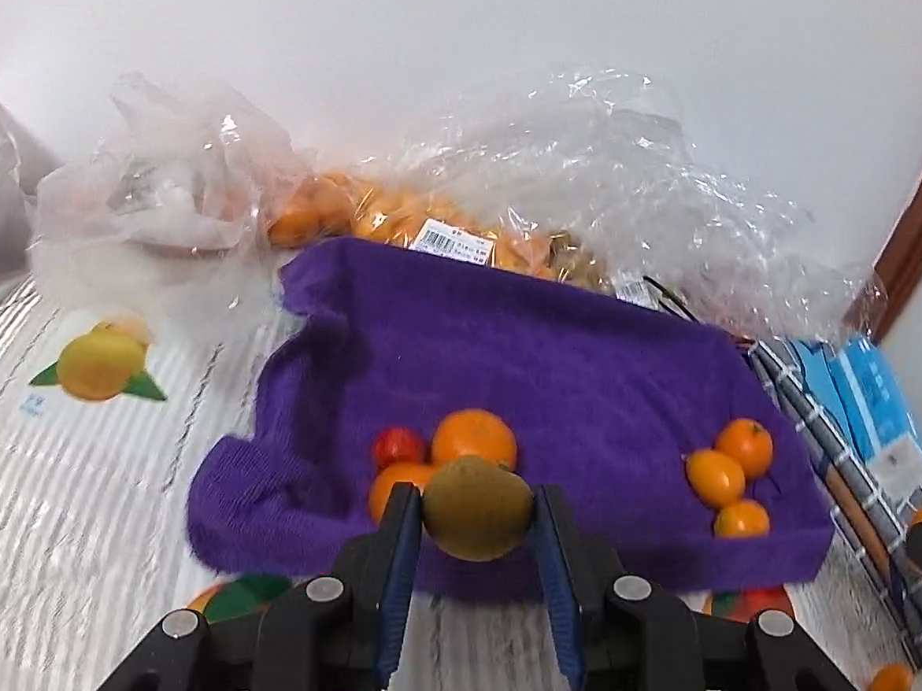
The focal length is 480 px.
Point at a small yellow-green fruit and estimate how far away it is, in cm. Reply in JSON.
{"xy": [476, 508], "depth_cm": 11.0}
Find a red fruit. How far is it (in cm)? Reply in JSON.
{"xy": [398, 445], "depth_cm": 21.1}
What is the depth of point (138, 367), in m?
0.219
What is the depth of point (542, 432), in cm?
27.5
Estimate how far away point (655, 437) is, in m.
0.303
